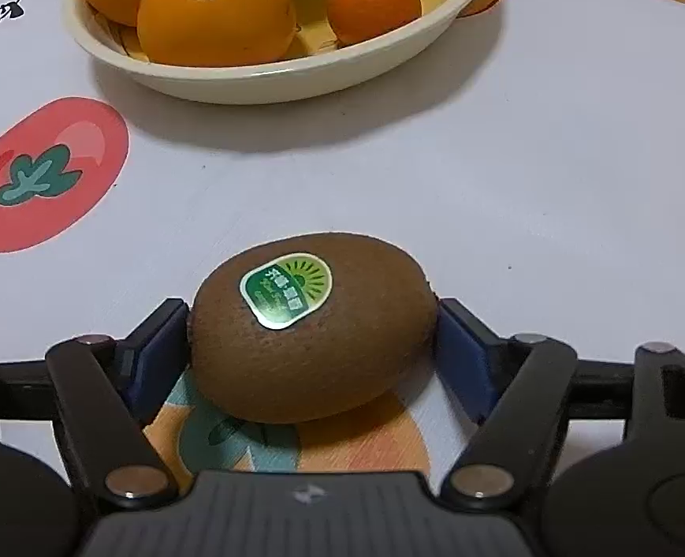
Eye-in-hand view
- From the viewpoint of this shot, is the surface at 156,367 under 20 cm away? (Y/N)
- Y
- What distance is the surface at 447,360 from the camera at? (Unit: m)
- approx. 0.132 m
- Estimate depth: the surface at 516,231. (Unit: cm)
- approx. 18.7 cm
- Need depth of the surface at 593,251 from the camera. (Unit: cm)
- approx. 18.1 cm
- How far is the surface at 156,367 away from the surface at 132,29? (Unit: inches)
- approx. 7.6 in
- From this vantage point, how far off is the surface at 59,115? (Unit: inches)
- approx. 9.2 in
